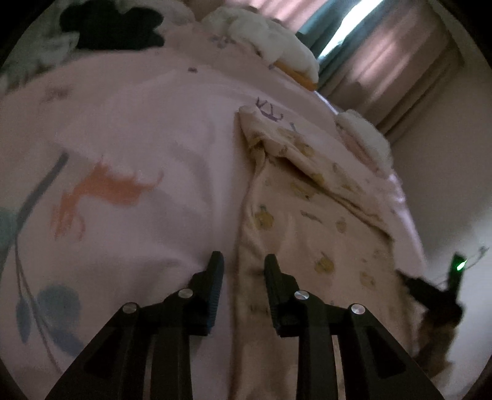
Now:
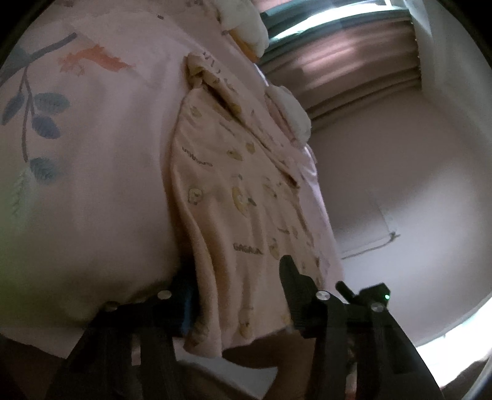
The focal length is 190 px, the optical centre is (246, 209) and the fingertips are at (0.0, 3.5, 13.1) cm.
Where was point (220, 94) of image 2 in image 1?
[294, 164]
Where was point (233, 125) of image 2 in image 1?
[317, 203]
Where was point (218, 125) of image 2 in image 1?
[299, 219]
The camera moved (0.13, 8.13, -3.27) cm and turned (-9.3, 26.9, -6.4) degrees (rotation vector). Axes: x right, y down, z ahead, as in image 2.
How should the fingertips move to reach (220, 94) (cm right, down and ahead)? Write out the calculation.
In image 1: (294, 164)
Lens distortion: too large to triangulate
Depth: about 25.3 cm
Right of the camera: about -3.9 cm
Down from the camera: about -17.7 cm
From the fingertips = (right, down, depth) - fingertips = (-3.9, -17.7, 25.3) - (0.0, 3.5, 13.1) = (-3.9, -21.2, 12.2) cm
If I closed now, would that point be between the fingertips? no
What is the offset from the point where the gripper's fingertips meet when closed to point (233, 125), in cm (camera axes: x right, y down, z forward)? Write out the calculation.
In image 1: (317, 203)
Lens distortion: too large to triangulate
Depth: about 26.9 cm
Right of the camera: about -1.9 cm
Down from the camera: about -12.9 cm
From the fingertips = (right, down, depth) - fingertips = (-1.9, -12.9, 26.9) - (0.0, 3.5, 13.1) = (-1.9, -16.4, 13.8) cm
If I closed now, would that point be between the fingertips? no
